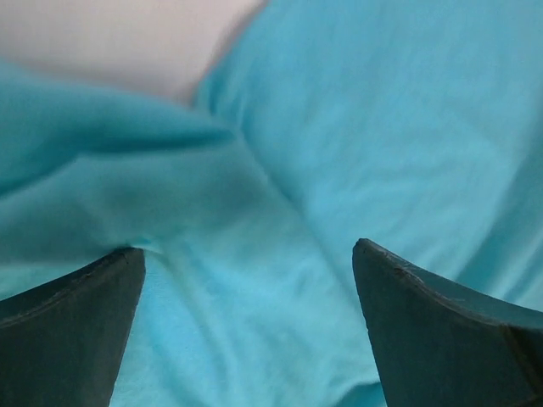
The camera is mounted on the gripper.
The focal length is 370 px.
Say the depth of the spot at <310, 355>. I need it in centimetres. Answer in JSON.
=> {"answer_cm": 20.6}
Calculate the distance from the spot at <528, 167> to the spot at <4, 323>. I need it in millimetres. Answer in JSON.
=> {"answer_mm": 274}
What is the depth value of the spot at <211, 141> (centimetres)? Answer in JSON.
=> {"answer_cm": 14.7}
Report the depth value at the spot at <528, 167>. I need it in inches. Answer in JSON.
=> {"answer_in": 9.3}
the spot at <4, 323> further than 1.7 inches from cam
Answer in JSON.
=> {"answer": true}
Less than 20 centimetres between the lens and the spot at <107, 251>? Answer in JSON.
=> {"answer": true}
